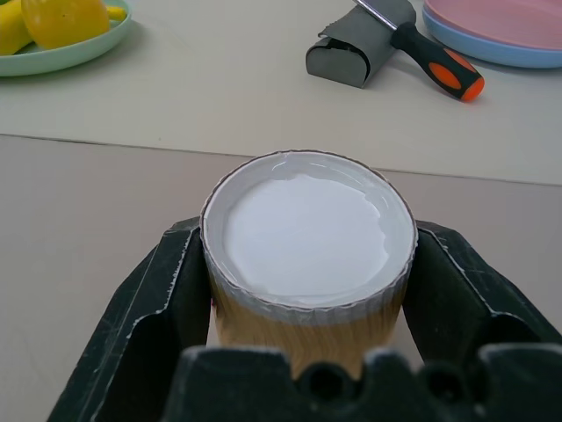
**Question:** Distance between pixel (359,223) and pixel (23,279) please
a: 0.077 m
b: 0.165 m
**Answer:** b

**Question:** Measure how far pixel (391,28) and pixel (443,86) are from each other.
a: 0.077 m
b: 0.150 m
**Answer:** a

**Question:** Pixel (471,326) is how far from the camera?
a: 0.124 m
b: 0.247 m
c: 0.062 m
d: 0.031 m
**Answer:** c

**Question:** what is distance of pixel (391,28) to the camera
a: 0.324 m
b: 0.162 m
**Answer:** a

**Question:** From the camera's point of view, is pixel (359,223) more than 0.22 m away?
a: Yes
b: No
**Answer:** b

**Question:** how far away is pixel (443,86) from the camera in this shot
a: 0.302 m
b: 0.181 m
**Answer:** a

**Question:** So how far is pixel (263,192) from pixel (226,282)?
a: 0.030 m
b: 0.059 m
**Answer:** a

